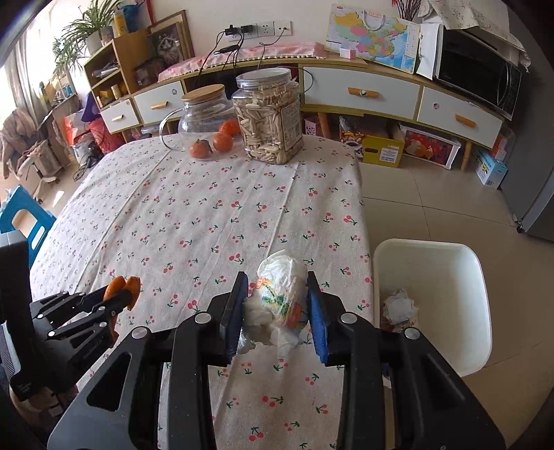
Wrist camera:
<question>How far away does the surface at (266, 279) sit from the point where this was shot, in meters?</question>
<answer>About 0.106 m from the camera.</answer>
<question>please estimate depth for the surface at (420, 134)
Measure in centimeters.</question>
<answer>It's 75.1 cm away.</answer>
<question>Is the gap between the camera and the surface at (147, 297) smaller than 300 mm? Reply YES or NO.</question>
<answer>YES</answer>
